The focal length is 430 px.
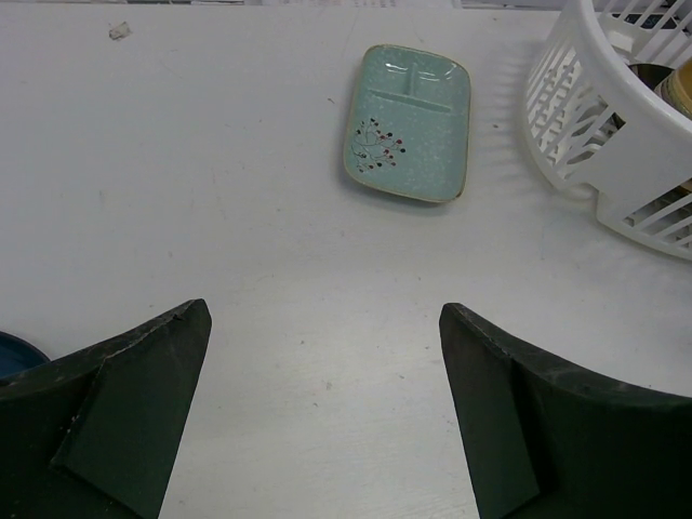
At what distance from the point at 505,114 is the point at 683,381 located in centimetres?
35.2

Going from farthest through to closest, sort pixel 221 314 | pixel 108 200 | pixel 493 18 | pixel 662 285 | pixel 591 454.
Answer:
pixel 493 18 > pixel 662 285 > pixel 108 200 > pixel 221 314 > pixel 591 454

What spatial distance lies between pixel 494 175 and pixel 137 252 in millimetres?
391

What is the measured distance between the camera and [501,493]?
0.307ft

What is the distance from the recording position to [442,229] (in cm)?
44.9

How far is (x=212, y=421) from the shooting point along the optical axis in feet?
1.13

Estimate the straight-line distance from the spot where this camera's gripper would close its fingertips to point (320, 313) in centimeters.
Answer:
24.7

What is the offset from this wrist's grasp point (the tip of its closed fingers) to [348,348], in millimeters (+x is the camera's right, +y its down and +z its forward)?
(15, 60, 235)

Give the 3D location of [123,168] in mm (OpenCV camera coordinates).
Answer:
(-218, -97, 429)

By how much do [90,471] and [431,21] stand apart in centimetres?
65.9

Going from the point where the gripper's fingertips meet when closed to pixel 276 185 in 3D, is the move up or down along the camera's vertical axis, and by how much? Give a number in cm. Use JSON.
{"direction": "up", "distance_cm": 9.8}

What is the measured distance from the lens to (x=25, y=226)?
1.281 feet

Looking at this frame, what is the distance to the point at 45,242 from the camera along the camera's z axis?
1.269ft

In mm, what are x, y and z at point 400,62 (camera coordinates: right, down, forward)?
(76, -244, 512)

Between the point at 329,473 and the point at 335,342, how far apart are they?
108mm

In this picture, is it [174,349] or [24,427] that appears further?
[174,349]

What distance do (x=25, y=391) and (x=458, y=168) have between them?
44.6 centimetres

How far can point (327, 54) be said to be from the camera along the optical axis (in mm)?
534

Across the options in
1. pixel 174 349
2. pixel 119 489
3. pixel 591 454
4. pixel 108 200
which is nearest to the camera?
pixel 591 454

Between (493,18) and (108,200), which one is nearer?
(108,200)

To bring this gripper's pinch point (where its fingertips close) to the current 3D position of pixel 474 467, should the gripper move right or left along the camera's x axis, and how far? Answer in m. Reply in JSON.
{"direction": "right", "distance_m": 0.042}

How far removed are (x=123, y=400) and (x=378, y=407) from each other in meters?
0.30

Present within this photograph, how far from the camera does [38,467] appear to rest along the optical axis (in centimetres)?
6.8

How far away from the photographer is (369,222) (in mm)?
441

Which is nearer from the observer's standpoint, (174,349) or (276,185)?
(174,349)

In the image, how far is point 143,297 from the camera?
0.38m

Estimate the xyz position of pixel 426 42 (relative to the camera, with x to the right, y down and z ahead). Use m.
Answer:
(0.120, -0.298, 0.569)
